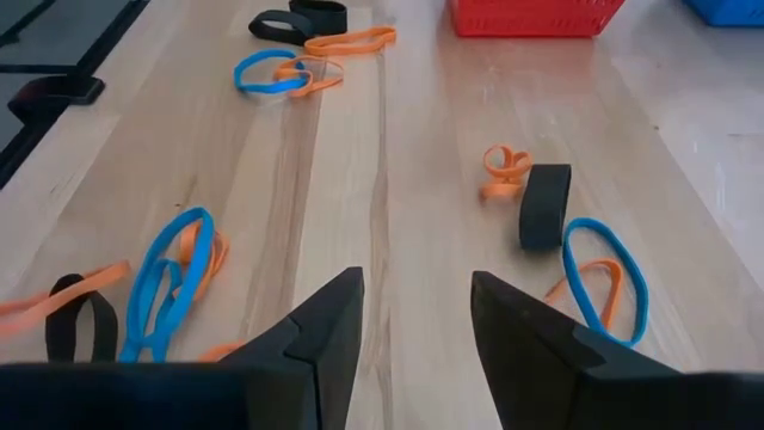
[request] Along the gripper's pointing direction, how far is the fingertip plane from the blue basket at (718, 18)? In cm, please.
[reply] Around 29.2 centimetres
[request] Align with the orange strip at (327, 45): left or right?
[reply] Left
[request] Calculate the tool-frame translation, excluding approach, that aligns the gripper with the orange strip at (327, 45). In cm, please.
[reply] Left: 5.8 centimetres and up: 7.5 centimetres
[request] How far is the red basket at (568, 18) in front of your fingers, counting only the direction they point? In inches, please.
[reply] Around 10.5 inches
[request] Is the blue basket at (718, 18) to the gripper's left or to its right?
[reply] Right
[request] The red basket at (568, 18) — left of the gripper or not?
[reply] No
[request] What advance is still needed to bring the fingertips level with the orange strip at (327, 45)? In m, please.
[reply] Around 0.253 metres
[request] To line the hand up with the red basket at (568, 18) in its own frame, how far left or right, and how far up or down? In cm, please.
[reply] Right: 14.4 centimetres and up: 9.8 centimetres
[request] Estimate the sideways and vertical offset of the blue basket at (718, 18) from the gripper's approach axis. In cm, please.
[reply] Right: 28.9 centimetres and up: 10.1 centimetres
